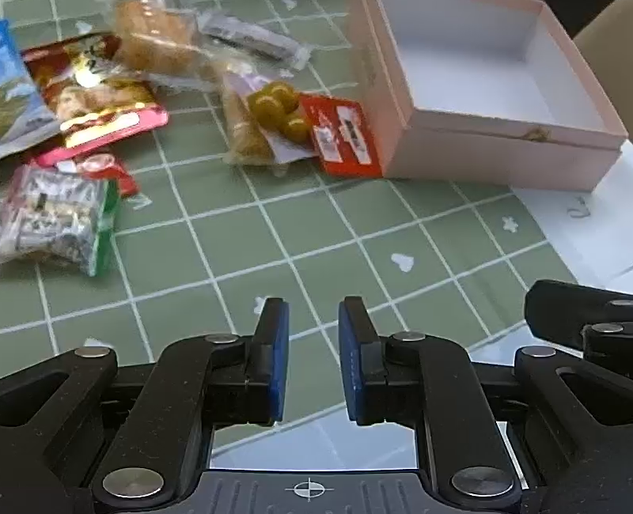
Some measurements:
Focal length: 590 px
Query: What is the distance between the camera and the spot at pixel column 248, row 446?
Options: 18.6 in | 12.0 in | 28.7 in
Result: 12.0 in
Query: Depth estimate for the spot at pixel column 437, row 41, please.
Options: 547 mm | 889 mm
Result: 547 mm
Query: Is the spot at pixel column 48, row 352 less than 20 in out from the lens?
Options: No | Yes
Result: Yes
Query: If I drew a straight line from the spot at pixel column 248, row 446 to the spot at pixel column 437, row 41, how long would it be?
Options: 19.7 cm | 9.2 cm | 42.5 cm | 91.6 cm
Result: 42.5 cm
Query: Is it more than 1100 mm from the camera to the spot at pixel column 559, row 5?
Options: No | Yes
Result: Yes
